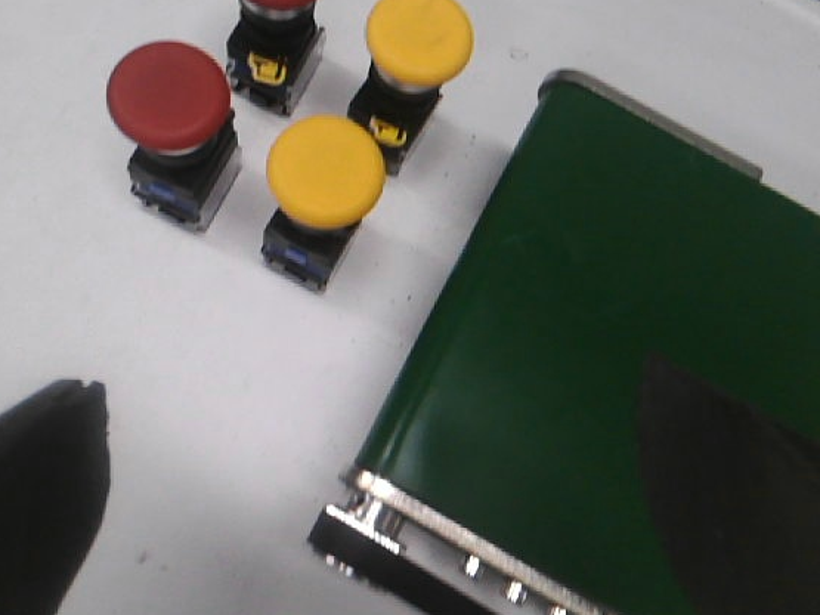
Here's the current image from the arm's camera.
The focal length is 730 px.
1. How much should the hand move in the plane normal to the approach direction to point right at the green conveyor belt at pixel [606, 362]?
7.6 cm right, 4.0 cm down
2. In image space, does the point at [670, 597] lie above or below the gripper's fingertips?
below
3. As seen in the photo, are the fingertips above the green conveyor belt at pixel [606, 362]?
no
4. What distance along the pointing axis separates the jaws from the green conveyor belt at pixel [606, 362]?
10.7 cm
